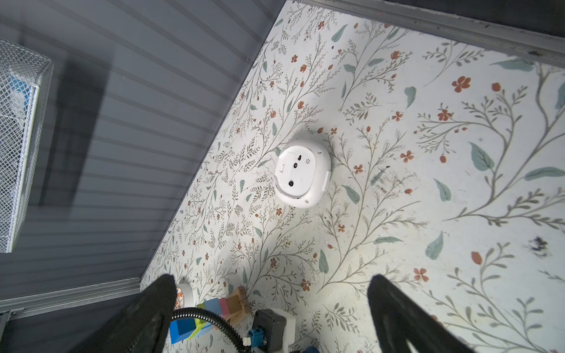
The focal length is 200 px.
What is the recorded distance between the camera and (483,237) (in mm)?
200

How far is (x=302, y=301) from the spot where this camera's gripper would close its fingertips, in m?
0.278

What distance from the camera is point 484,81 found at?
0.217m

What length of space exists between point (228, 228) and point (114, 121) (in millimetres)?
370

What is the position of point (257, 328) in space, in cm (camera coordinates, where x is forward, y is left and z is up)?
(23.5, 1.8, -17.4)

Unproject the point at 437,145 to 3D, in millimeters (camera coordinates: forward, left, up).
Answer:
(237, -198, 30)

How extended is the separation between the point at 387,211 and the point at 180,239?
630 mm

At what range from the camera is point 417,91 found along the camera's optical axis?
0.260 meters

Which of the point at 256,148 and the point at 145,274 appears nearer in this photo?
the point at 256,148

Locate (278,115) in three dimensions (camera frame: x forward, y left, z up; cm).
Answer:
(43.3, -1.3, 11.6)

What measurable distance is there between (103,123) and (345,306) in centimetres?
61.5

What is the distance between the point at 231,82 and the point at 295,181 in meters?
0.385

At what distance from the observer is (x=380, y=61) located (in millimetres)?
298

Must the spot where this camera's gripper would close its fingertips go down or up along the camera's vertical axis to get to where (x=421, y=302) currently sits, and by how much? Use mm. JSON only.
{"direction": "down", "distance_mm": 89}

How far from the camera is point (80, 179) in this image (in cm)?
52.6

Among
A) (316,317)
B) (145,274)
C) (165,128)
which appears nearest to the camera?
(316,317)

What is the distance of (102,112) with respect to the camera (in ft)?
1.511

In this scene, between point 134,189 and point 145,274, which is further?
point 145,274

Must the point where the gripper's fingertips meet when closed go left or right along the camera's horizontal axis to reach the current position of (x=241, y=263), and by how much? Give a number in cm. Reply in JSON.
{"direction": "left", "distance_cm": 6.8}

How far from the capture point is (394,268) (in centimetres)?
24.8

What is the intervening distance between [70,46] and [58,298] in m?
0.836

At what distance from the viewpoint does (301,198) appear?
0.308 meters

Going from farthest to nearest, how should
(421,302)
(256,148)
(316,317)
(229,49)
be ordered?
1. (229,49)
2. (256,148)
3. (316,317)
4. (421,302)

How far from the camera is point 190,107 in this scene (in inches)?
21.78

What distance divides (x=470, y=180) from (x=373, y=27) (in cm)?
25.3

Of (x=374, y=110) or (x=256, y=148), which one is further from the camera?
(x=256, y=148)

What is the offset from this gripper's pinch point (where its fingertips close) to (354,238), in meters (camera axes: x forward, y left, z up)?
(0.191, -0.119, -0.039)
